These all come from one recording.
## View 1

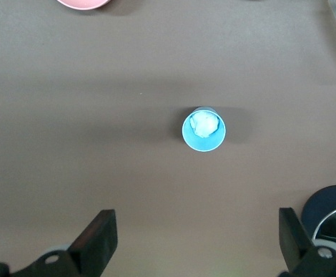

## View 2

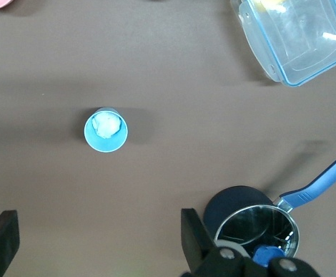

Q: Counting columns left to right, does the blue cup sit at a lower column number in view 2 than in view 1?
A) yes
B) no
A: A
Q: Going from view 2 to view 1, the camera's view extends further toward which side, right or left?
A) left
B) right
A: A
